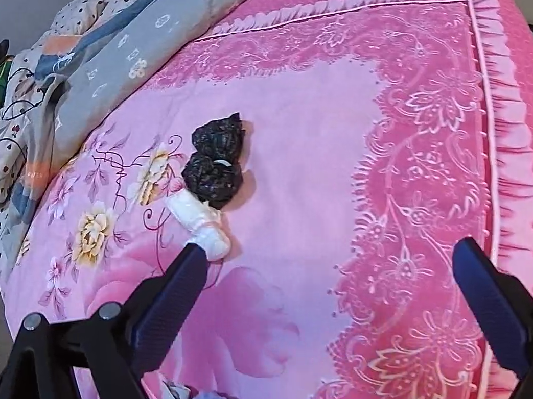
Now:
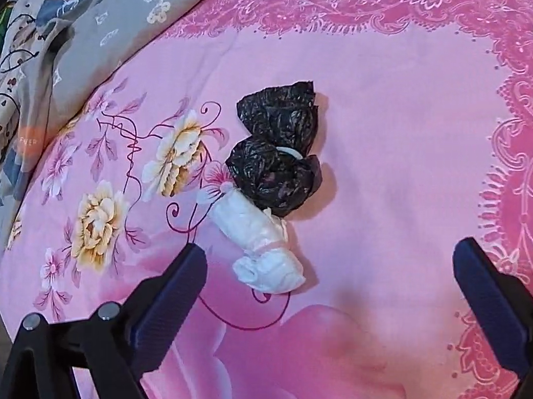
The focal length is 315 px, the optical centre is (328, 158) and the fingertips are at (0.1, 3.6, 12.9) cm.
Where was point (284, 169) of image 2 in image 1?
[216, 173]
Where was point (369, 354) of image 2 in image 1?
[274, 302]
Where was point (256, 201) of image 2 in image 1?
[198, 196]
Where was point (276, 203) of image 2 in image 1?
[209, 195]
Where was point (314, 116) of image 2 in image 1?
[239, 136]
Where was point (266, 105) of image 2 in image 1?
[211, 133]
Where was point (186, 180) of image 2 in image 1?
[157, 192]
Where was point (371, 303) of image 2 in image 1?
[276, 263]
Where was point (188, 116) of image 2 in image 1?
[159, 147]
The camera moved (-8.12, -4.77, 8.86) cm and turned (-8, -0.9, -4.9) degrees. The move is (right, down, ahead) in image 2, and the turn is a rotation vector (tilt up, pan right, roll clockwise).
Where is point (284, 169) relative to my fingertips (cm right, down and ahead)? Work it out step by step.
Same point in image 1: (216, 173)
Lens distortion: too large to triangulate
Depth by eye ≈ 23.4 cm
Right of the camera = (x - centre x) · depth / focal length = (284 - 328) · 23.4 / 315 = -3.3 cm
Down from the camera = (y - centre y) · depth / focal length = (169 - 158) · 23.4 / 315 = 0.8 cm
From the fingertips = (right, down, depth) - fingertips = (-3.3, 0.8, 23.4) - (0.1, 3.6, 12.9) = (-3.4, -2.8, 10.5) cm
Would closing now pinch that exact spot? no
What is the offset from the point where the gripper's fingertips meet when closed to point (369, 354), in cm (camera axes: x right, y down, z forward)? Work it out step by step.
Same point in image 1: (274, 302)
Lens distortion: too large to triangulate
Depth by eye ≈ 18.0 cm
Right of the camera ≈ 2.7 cm
Down from the camera ≈ 13.2 cm
From the fingertips = (right, down, depth) - fingertips = (2.7, 13.2, 18.0) - (0.1, 3.6, 12.9) = (2.6, 9.6, 5.1) cm
Would closing now pinch that exact spot? no
